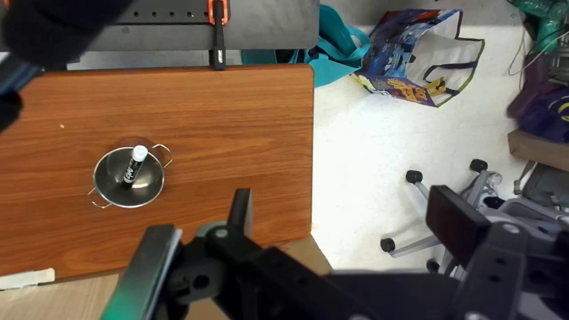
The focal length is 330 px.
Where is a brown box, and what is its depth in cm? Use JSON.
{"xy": [540, 151], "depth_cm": 152.0}
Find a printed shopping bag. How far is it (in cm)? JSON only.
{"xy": [420, 59], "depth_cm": 118.7}
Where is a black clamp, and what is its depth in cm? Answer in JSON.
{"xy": [218, 42], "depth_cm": 49.1}
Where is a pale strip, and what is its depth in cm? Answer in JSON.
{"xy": [26, 279], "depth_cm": 53.9}
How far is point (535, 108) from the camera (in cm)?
152.2
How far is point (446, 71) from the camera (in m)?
1.136
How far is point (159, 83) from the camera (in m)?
0.494
